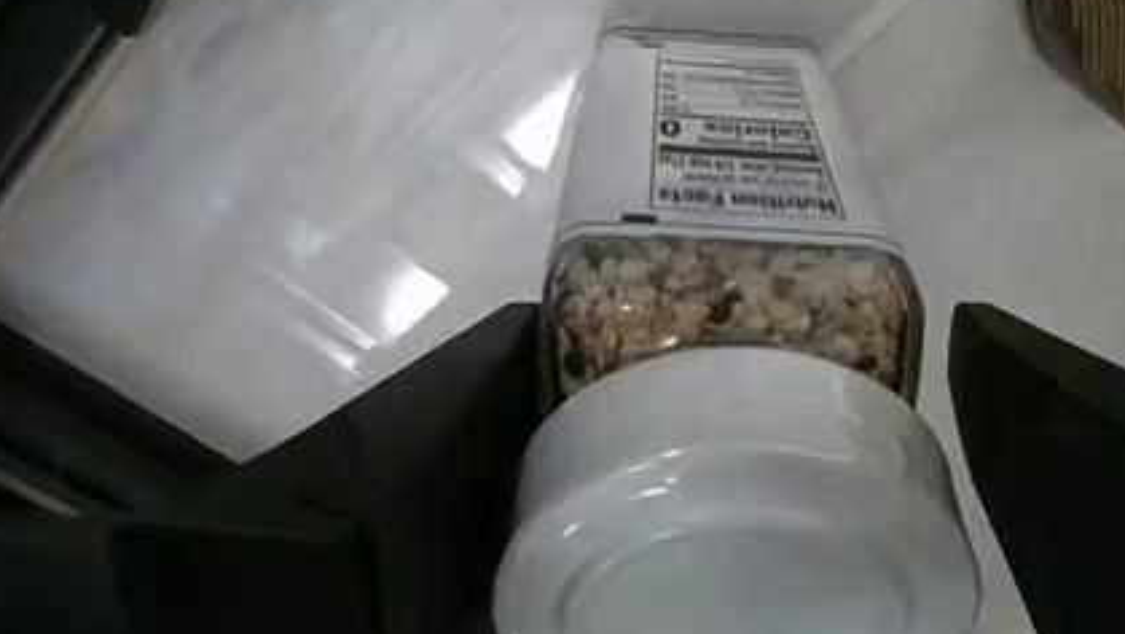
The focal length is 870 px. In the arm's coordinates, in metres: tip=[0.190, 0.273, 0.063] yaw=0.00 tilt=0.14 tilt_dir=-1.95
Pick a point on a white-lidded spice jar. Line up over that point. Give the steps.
White-lidded spice jar: pixel (728, 286)
Going straight down, the gripper lands at: (757, 347)
Offset right in the image ≈ -0.004 m
Offset up in the image ≈ 0.022 m
Image right, in the arm's axes = (cos(yaw), sin(yaw)) = (cos(0.00), sin(0.00)) = (1.000, 0.000)
Image up, in the arm's axes = (-sin(yaw), cos(yaw)) = (0.000, 1.000)
Move = offset right × image right + offset up × image up = -0.004 × (1.000, 0.000) + 0.022 × (0.000, 1.000) = (-0.004, 0.022) m
Goal = tip + move = (0.190, 0.273) + (-0.004, 0.022) = (0.186, 0.295) m
Length of the move = √((-0.004)² + 0.022²) = 0.022 m
Lined up before the move (within 0.02 m)? 0.022 ≥ 0.02, so no
